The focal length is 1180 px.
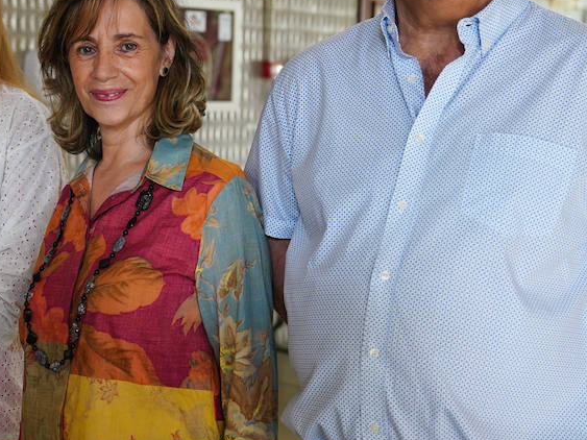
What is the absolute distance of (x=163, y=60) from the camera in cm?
205

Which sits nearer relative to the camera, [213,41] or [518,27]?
[518,27]

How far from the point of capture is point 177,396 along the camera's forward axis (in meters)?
1.89

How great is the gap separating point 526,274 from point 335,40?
534 mm

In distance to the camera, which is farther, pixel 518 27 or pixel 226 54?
pixel 226 54

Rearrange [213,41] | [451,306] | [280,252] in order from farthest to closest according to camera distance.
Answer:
[213,41]
[280,252]
[451,306]

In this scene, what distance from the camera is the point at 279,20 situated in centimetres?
762

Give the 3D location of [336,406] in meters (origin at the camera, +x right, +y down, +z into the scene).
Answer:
(0.06, 0.28, 1.81)

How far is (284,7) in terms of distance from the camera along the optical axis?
7647mm

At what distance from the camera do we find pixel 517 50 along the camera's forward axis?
5.97 feet

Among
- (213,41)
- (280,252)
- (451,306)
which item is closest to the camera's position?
(451,306)

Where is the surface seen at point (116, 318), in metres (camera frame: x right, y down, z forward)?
(-0.29, 0.16, 1.88)

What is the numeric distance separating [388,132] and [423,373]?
0.37 m

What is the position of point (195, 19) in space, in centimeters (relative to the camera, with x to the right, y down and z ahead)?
(-58, -120, 700)

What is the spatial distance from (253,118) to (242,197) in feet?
18.6

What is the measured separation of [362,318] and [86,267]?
49 centimetres

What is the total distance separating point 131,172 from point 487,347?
674 millimetres

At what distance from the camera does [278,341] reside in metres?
7.48

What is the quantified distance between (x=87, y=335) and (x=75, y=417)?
139 mm

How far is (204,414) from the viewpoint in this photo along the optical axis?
1895mm

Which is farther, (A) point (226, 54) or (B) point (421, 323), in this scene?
(A) point (226, 54)

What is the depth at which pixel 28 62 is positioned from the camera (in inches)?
233

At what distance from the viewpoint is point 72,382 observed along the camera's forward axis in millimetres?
1936
